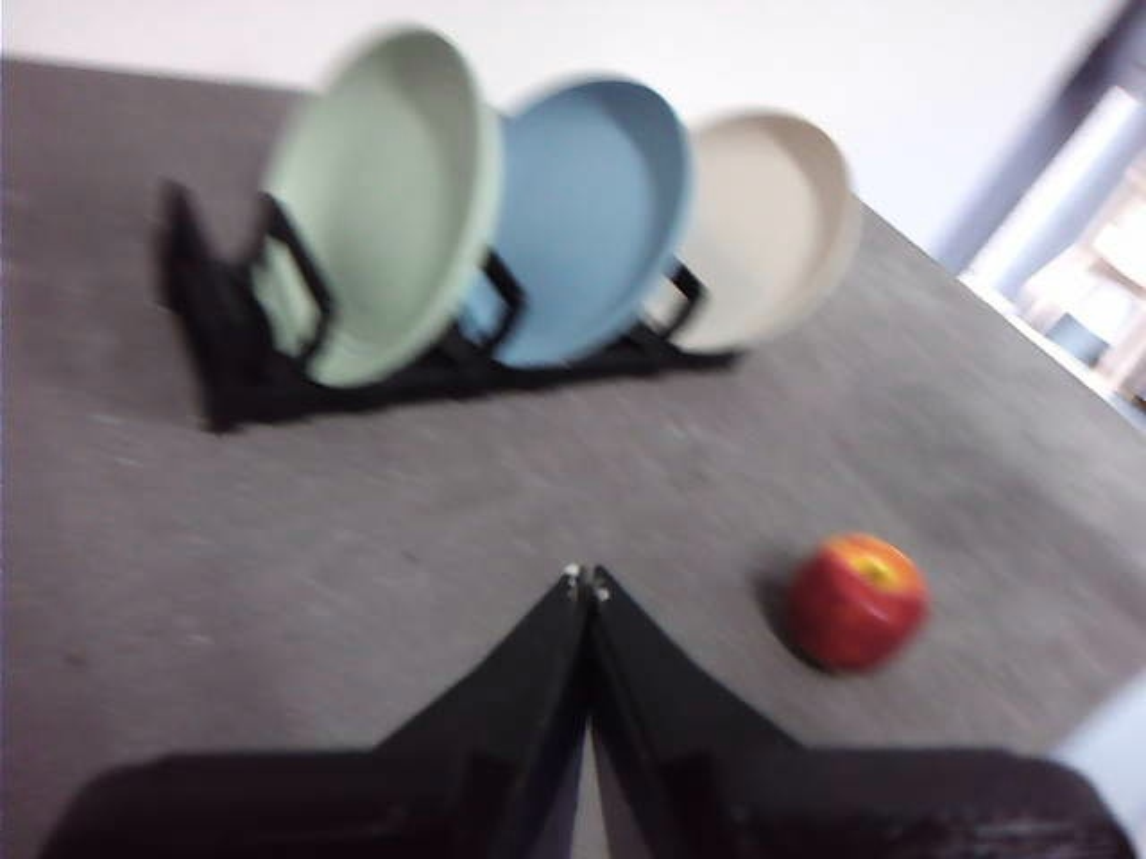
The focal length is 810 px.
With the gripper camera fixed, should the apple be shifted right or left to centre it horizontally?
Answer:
Left.
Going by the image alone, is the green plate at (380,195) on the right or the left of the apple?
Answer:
Left.
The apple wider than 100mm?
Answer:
No.
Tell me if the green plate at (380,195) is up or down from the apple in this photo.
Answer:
Up.
